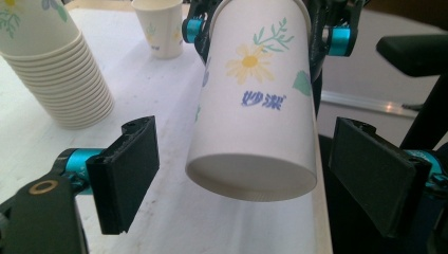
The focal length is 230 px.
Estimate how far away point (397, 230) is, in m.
0.068
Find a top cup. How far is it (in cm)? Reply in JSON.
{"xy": [38, 29], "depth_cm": 19.5}
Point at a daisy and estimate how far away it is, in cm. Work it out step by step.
Position in the image: (247, 66)
Opposite edges: (226, 66), (268, 62)
Span in pixels = sqrt((268 - 226)^2 + (66 - 62)^2) = 42 px
Actual span: about 1.7 cm
Depth = focal length * actual span / span in pixels = 230 * 1.7 / 42 = 9.3 cm
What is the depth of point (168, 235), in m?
0.191
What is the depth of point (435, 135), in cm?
40.6
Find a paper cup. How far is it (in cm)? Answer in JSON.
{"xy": [250, 161], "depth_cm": 7.9}
